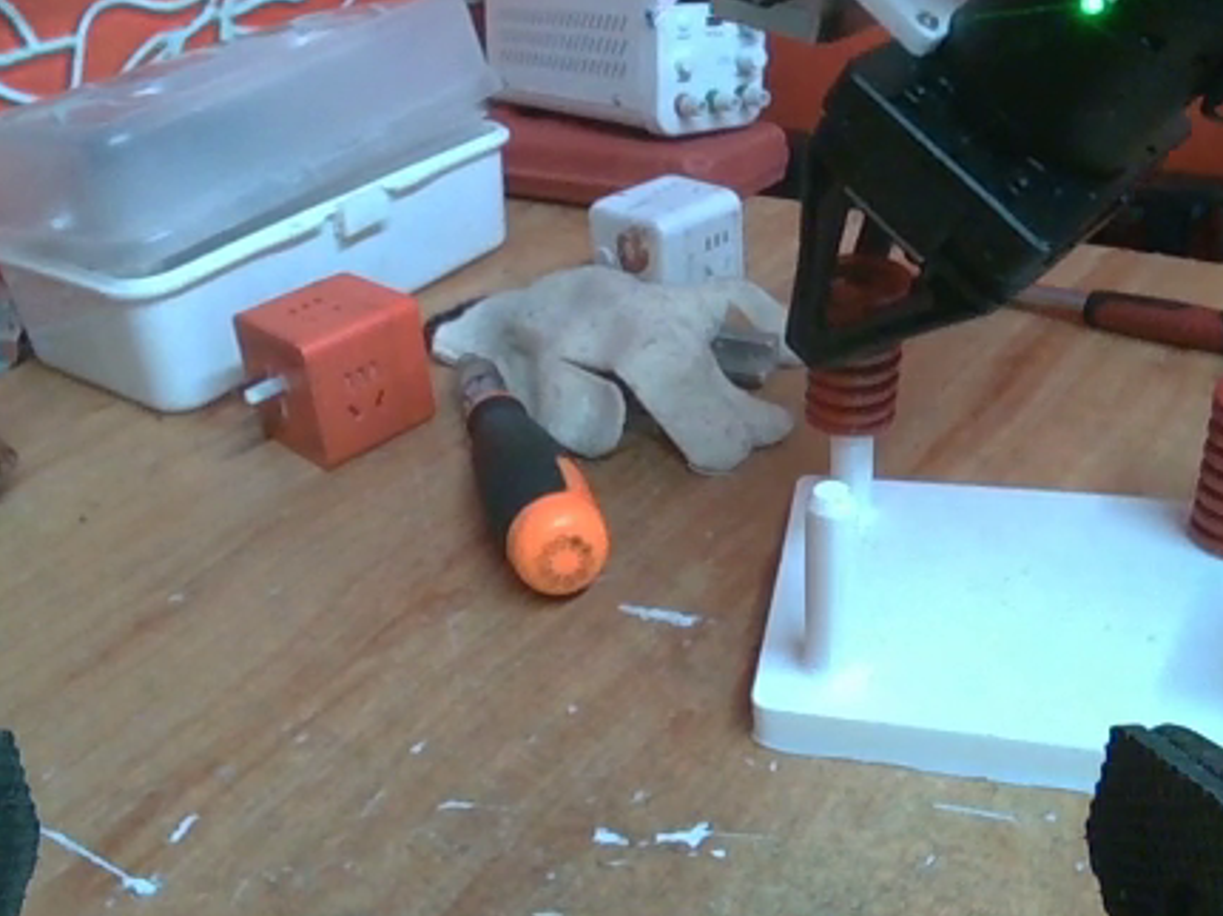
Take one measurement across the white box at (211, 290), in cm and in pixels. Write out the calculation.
Actual size ≈ 27.0 cm
Edge pixels: (25, 326), (505, 234)
Size in pixels = √((505 − 25)² + (326 − 234)²) = 489 px
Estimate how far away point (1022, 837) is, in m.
0.276
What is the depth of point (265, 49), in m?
0.568
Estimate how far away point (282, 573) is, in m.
0.410
